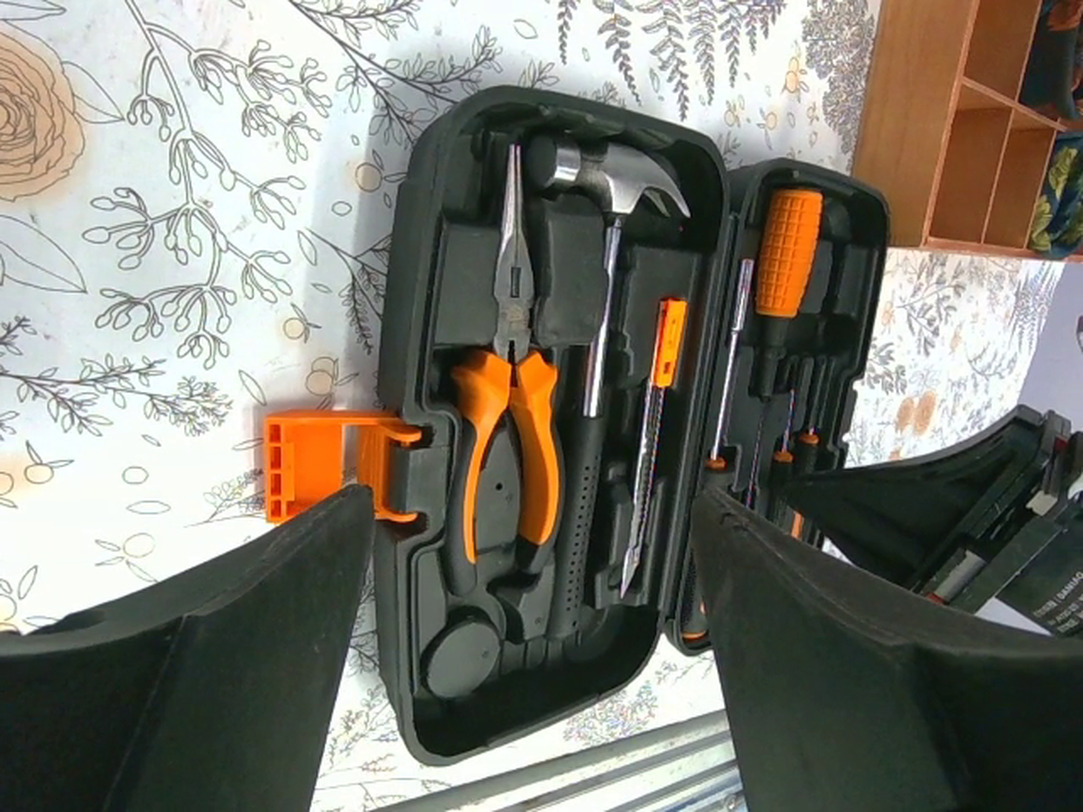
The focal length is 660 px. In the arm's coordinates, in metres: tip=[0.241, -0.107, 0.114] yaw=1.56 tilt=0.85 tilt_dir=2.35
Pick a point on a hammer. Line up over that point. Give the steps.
Hammer: pixel (615, 173)
Spot straight below the gripper: (351, 401)
Offset right in the image ≈ 0.100 m
Offset up in the image ≈ 0.074 m
Image right, in the arm's axes = (cos(yaw), sin(yaw)) = (cos(1.56), sin(1.56)) = (0.011, 1.000)
Image up, in the arm's axes = (-sin(yaw), cos(yaw)) = (-1.000, 0.011)
Move = offset right × image right + offset up × image up = 0.100 × (0.011, 1.000) + 0.074 × (-1.000, 0.011) = (-0.073, 0.101) m
New position = tip + move = (0.241, -0.107) + (-0.073, 0.101) = (0.168, -0.006) m
Length of the move = √((-0.073)² + 0.101²) = 0.125 m
Lined up before the move (within 0.02 m)? 0.125 ≥ 0.02, so no
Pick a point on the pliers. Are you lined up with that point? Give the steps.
Pliers: pixel (510, 376)
Spot straight below the gripper: (351, 401)
Offset right in the image ≈ 0.055 m
Offset up in the image ≈ 0.003 m
Image right, in the arm's axes = (cos(yaw), sin(yaw)) = (cos(1.56), sin(1.56)) = (0.011, 1.000)
Image up, in the arm's axes = (-sin(yaw), cos(yaw)) = (-1.000, 0.011)
Move = offset right × image right + offset up × image up = 0.055 × (0.011, 1.000) + 0.003 × (-1.000, 0.011) = (-0.002, 0.055) m
New position = tip + move = (0.241, -0.107) + (-0.002, 0.055) = (0.239, -0.052) m
Length of the move = √((-0.002)² + 0.055²) = 0.055 m
Lined up (within 0.02 m)? 0.055 ≥ 0.02, so no
